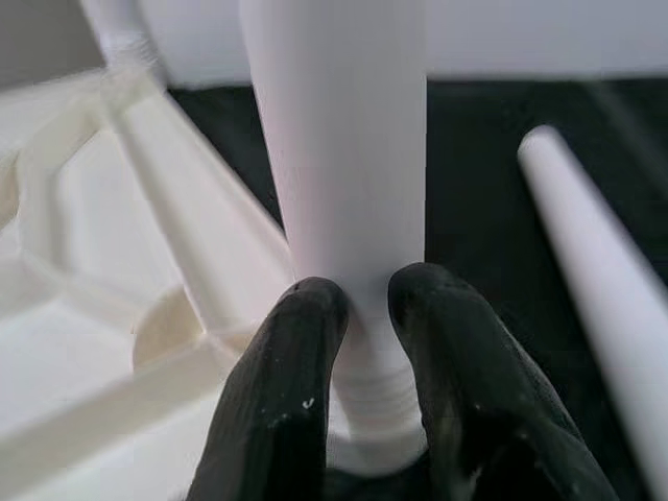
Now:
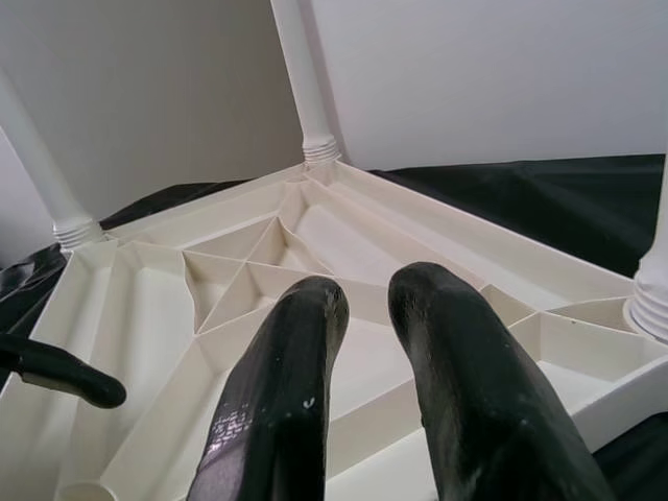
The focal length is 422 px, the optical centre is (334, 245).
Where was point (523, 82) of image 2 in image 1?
out of view
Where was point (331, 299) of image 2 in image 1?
on the gripper
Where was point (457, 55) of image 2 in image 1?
out of view
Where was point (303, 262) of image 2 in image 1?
[69, 188]
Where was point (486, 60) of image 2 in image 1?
out of view
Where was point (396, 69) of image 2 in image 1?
out of view
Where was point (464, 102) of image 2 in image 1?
out of view
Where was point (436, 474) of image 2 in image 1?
on the gripper
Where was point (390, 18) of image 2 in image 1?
out of view
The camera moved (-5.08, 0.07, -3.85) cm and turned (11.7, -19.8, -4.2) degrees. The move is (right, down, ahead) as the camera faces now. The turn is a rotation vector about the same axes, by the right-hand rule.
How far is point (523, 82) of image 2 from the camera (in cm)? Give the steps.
Same point in image 1: out of view, so can't triangulate
Depth by eye ≈ 46.9 cm
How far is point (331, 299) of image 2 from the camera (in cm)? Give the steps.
Same point in image 1: it moves with the camera, so can't triangulate
Depth by eye ≈ 8.4 cm
